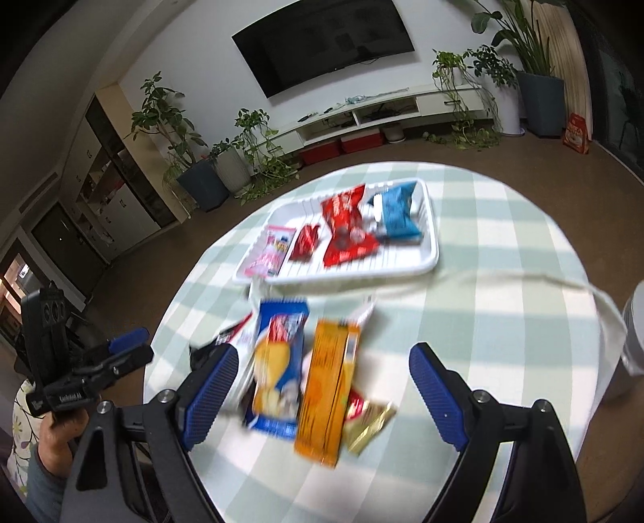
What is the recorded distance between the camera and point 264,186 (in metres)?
2.03

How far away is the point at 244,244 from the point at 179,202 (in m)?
2.77

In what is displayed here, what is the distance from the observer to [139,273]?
2338 mm

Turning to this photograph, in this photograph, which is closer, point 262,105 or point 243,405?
point 243,405

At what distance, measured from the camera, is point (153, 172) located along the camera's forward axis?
7.202 ft

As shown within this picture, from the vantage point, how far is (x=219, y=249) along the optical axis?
0.49 m

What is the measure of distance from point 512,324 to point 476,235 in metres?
0.12

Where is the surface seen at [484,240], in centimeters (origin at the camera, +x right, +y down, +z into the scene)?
(18.5, -4.5, 23.6)

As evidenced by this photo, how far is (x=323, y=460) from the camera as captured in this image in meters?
0.16

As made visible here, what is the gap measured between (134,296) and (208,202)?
4.086 feet

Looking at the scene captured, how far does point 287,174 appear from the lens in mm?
1931

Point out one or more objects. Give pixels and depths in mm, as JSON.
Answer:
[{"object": "tray", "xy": [354, 273], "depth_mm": 245}, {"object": "blue packet", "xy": [280, 362], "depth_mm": 202}, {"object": "orange box", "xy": [330, 386], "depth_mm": 174}, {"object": "gold wrapper", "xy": [368, 427], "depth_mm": 160}]

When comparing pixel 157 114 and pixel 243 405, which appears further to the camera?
pixel 157 114

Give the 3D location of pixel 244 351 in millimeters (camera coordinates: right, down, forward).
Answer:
(-75, 68, 221)

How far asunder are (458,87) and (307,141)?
1259mm

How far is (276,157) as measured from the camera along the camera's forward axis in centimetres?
184.3

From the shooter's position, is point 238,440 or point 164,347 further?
point 164,347

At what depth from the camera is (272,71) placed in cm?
148.5
